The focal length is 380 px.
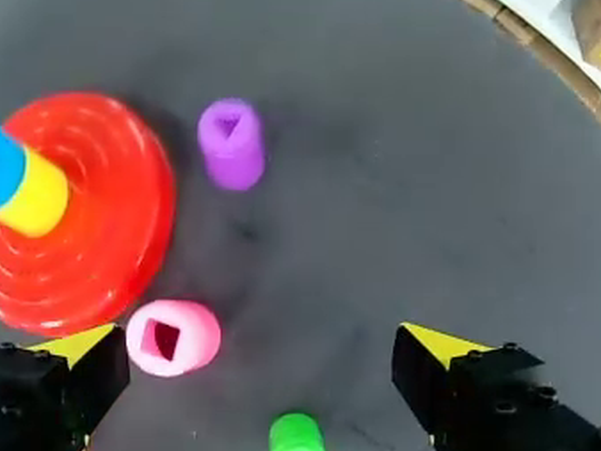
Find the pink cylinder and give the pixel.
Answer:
[175, 338]

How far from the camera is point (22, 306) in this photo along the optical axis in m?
0.180

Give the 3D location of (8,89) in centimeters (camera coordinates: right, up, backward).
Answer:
(-26.1, 11.8, -24.5)

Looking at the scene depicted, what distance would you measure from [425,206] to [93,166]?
214 millimetres

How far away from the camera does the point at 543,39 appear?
1233 millimetres

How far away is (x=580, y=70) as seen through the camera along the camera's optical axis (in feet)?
3.966

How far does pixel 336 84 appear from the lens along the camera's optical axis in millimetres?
257

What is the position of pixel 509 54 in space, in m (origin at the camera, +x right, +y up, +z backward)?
(0.194, 0.151, -0.279)

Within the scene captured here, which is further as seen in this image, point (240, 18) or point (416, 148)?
point (240, 18)

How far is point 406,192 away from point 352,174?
1.46 inches

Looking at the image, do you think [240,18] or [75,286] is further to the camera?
[240,18]

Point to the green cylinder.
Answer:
(294, 448)

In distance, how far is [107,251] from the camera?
0.636 ft

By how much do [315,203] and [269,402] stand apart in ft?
0.407

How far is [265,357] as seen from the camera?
8.17 inches

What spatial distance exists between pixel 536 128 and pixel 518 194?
6.8 cm

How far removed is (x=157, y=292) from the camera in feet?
0.699

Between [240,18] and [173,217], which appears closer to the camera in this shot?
[173,217]

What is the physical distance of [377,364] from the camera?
211 millimetres
